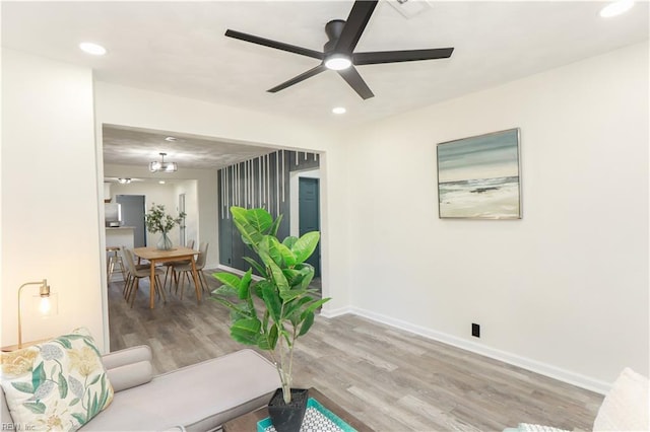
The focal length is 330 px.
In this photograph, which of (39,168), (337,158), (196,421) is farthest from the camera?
(337,158)

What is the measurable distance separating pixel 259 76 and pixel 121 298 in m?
4.74

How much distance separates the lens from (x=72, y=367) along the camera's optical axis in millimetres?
1480

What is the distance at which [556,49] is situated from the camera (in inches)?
92.0

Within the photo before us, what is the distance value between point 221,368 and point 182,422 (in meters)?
0.53

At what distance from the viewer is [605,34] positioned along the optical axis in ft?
7.11

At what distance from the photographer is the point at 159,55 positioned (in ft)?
7.72

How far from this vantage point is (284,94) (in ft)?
10.4

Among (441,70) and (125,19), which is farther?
(441,70)

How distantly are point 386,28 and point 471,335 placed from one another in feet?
9.36

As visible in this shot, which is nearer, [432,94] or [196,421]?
[196,421]

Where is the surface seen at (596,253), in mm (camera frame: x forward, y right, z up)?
(2498, 2062, -281)

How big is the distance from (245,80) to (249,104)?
0.66m

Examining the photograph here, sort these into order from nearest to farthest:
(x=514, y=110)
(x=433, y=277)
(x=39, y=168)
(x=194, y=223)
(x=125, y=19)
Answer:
1. (x=125, y=19)
2. (x=39, y=168)
3. (x=514, y=110)
4. (x=433, y=277)
5. (x=194, y=223)

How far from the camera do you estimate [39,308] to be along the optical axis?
227 centimetres

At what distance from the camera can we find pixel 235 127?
3.55 metres

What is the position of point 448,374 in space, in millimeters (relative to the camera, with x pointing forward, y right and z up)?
(2783, 1043, -1344)

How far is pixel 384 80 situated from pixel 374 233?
6.51 feet

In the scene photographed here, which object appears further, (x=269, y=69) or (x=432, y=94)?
(x=432, y=94)

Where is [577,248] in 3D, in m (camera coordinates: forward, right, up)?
(2.59, 1.99, -0.26)

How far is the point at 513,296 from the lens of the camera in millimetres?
2967

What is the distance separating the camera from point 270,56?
2.39 meters

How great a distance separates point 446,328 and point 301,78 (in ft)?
9.35
